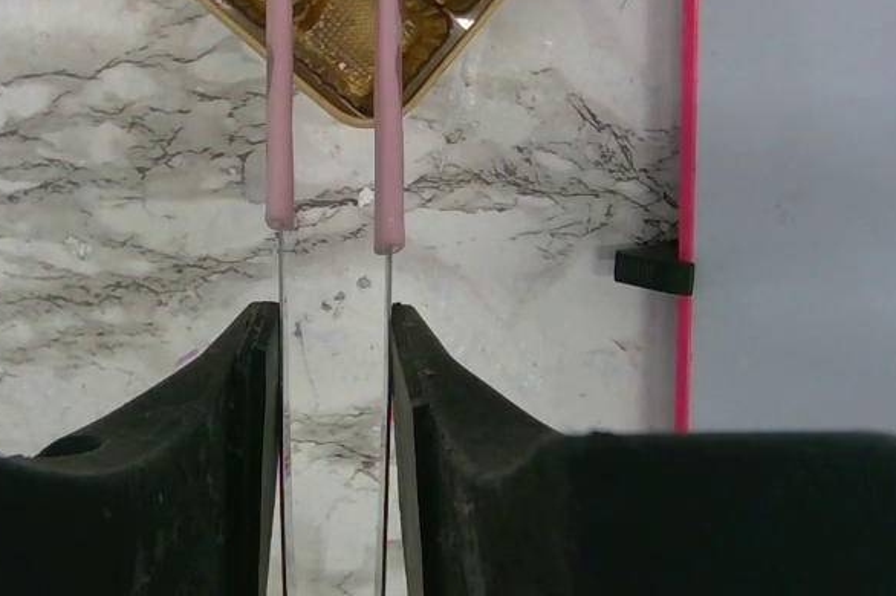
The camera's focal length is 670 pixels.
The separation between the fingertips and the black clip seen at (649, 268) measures 16.7 centimeters.
